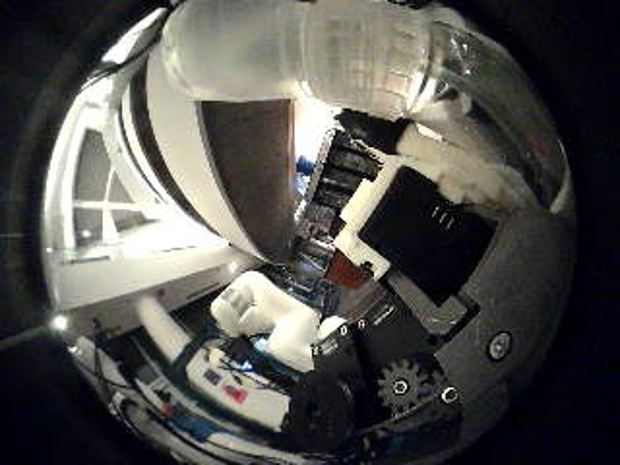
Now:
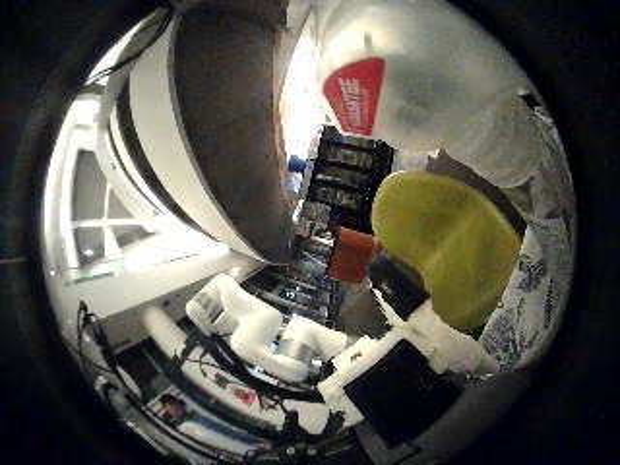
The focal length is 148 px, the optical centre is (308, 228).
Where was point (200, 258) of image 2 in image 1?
[199, 251]
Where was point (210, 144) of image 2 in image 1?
[225, 137]
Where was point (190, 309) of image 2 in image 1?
[218, 306]
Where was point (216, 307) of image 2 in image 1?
[245, 306]
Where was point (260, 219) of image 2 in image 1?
[265, 218]
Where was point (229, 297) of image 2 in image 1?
[263, 297]
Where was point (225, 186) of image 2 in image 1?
[235, 181]
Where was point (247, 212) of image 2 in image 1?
[253, 209]
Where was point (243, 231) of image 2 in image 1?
[248, 229]
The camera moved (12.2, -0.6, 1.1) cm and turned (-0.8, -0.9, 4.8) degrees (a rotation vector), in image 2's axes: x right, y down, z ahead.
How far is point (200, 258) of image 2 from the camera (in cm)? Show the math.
Same point in image 1: (199, 251)
Lens distortion: too large to triangulate
Depth ≈ 370.7 cm
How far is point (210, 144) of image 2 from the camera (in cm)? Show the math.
Same point in image 1: (225, 137)
Lens distortion: too large to triangulate
Depth ≈ 126.3 cm
